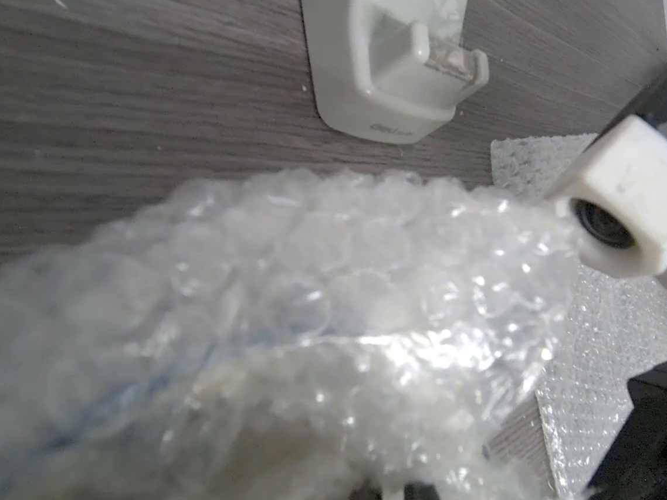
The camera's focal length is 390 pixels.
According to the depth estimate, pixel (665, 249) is 8.3cm from the camera.
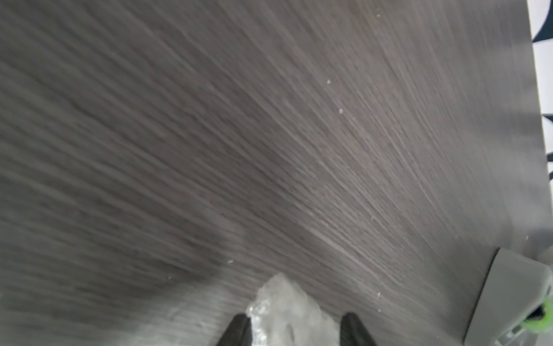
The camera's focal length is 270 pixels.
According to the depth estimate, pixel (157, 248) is 8.8cm from the camera.
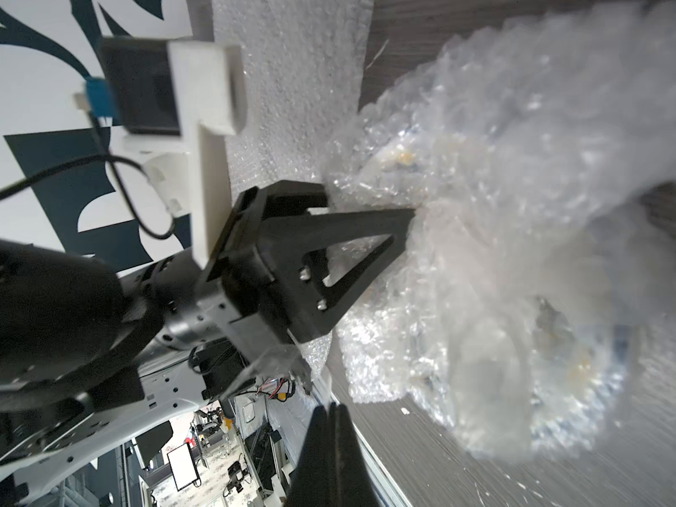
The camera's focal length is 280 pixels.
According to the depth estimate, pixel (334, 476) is 6.9cm from the camera.
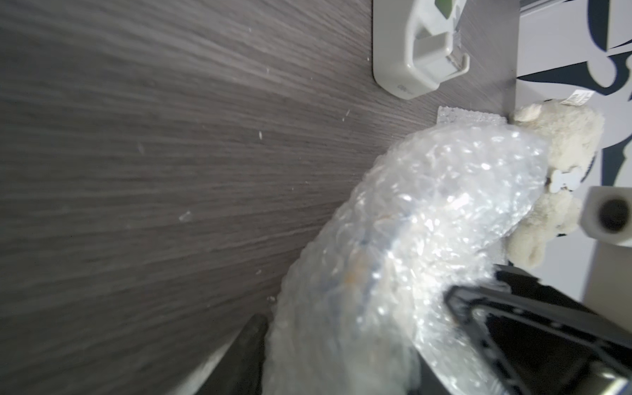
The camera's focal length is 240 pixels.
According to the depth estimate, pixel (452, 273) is 12.2cm from the camera.
